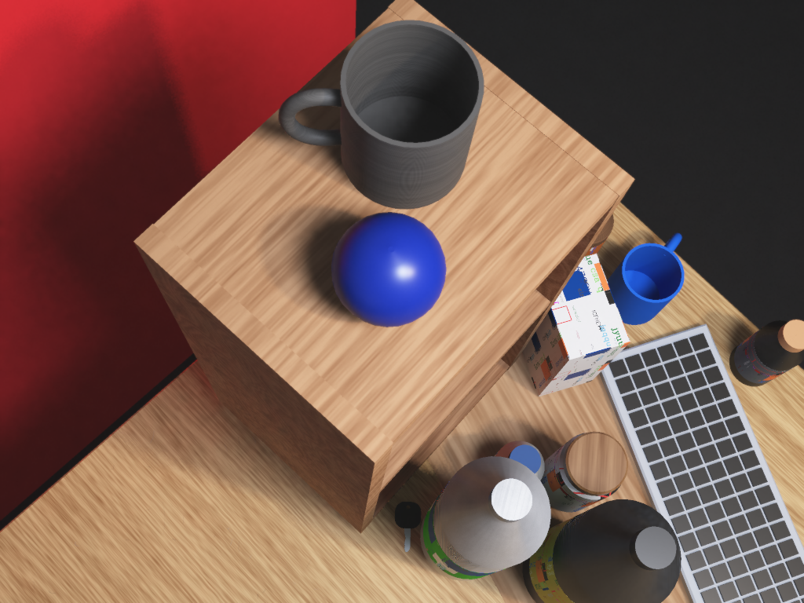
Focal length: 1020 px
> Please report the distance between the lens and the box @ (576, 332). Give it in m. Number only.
0.940
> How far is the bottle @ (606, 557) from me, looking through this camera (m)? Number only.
0.772
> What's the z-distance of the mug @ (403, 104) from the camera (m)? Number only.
0.657
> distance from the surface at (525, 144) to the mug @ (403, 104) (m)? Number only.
0.083
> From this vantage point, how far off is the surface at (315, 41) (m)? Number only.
1.341
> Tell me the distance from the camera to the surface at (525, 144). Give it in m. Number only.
0.658
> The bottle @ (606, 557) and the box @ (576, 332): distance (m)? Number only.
0.237
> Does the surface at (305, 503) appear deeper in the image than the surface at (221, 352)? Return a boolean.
True
